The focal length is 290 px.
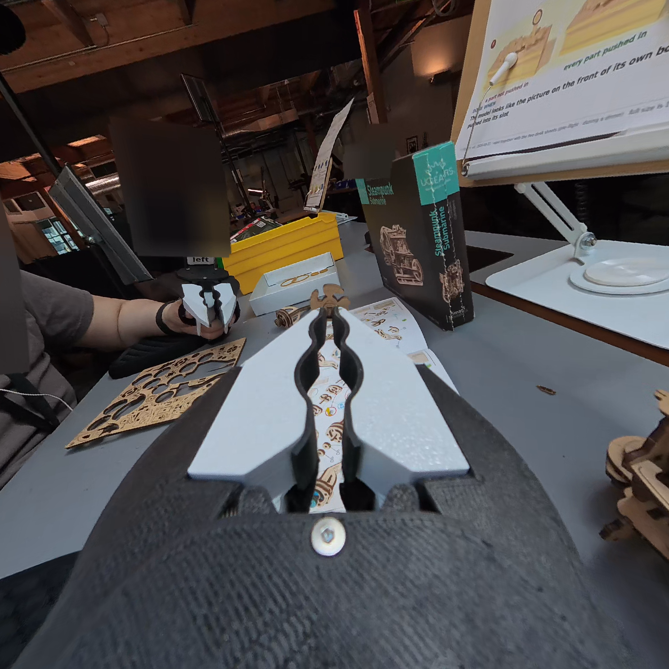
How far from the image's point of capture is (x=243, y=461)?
6.6 cm

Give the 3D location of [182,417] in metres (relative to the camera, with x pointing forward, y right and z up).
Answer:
(0.077, -0.041, -0.022)

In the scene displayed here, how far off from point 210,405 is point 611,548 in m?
0.18

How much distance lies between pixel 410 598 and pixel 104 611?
4.5 cm

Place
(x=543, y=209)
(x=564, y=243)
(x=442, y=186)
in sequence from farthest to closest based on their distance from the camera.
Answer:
(x=564, y=243)
(x=543, y=209)
(x=442, y=186)

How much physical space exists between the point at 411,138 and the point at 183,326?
18.881 feet

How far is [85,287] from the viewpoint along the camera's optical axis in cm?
122.7

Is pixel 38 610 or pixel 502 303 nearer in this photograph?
pixel 38 610

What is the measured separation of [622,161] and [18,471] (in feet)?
2.02

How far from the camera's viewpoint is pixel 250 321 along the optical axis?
1.728 feet

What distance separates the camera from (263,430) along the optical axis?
74mm

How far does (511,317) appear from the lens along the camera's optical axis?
0.979 ft

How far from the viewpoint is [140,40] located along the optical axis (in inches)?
145.47

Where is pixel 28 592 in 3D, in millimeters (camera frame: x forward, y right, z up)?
(173, -183, -155)

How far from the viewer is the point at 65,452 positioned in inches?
13.05

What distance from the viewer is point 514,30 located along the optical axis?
0.865ft

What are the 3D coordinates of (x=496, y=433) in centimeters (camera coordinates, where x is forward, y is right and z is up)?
(7.3, 4.0, -2.5)

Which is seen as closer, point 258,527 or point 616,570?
point 258,527

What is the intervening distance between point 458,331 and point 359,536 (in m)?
0.29

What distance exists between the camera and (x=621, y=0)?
0.19 meters

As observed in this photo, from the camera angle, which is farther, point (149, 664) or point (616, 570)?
point (616, 570)

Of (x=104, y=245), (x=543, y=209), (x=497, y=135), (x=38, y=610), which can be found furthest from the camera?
(x=104, y=245)

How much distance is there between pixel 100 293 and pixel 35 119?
463.9 cm
